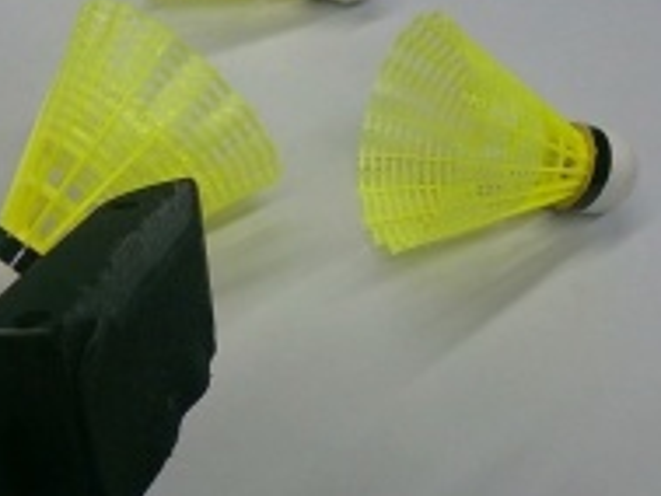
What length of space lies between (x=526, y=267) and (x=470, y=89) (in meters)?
0.06

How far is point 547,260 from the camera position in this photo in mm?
226

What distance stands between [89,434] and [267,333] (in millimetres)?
128

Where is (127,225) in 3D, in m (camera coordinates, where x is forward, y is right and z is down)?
(0.096, -0.024, -0.003)

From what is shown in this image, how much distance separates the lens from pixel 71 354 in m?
0.07

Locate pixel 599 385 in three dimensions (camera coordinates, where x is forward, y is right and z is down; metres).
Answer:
(0.199, 0.073, 0.038)

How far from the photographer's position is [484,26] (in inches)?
11.71

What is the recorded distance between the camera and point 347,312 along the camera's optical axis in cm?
21.0

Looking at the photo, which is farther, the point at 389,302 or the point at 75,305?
the point at 389,302

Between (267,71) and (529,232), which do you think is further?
(267,71)

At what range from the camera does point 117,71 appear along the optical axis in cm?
18.1

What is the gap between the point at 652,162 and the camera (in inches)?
10.07

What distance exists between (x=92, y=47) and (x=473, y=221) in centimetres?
10.7

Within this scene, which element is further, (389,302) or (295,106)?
(295,106)

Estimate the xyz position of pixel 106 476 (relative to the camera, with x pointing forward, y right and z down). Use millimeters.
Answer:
(79, -22, 23)

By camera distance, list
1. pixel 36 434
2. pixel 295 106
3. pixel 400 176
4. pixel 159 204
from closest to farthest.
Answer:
1. pixel 36 434
2. pixel 159 204
3. pixel 400 176
4. pixel 295 106

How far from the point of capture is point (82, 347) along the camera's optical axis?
0.251 feet

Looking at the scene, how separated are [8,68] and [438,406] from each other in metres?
0.18

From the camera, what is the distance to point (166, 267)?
9.3 cm

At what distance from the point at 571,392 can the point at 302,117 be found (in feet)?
0.41

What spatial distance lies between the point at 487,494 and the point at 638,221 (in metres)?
0.11

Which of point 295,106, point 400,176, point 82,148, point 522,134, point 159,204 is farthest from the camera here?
point 295,106

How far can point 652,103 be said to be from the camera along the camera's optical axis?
27.6cm
